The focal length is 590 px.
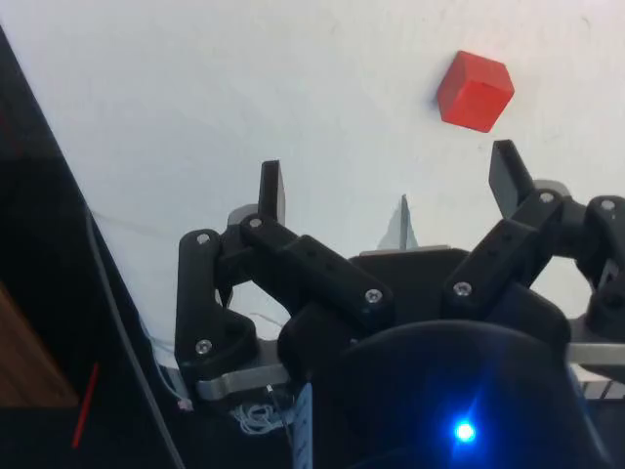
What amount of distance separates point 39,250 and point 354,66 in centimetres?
113.5

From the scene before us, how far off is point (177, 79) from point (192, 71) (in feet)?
0.062

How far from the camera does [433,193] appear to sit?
69.5 cm

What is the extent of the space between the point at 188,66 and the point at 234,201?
0.589ft

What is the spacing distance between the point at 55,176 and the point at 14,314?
2.171 feet

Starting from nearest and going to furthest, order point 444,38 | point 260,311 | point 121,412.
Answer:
1. point 444,38
2. point 260,311
3. point 121,412

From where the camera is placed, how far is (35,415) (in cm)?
118.0

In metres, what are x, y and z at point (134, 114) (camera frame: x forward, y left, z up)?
(0.621, 0.187, 0.135)

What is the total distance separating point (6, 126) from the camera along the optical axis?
4.847 feet

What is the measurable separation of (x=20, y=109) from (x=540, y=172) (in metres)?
1.260

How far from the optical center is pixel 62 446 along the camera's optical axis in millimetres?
1127

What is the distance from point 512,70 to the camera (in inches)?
22.76

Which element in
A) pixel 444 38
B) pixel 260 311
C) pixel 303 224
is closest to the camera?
pixel 444 38

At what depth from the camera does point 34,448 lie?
112.9cm

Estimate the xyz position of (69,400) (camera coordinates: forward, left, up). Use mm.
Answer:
(1219, 498, -316)

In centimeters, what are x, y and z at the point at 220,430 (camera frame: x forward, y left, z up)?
(112.4, 17.7, -34.9)

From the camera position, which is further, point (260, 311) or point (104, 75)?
point (260, 311)

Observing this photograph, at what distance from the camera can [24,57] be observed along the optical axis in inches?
22.57

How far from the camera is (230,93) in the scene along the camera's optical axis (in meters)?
0.600

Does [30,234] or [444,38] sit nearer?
[444,38]

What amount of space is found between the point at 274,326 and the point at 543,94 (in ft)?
1.591

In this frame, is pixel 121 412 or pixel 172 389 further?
pixel 121 412

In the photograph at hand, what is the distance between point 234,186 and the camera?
69.0cm
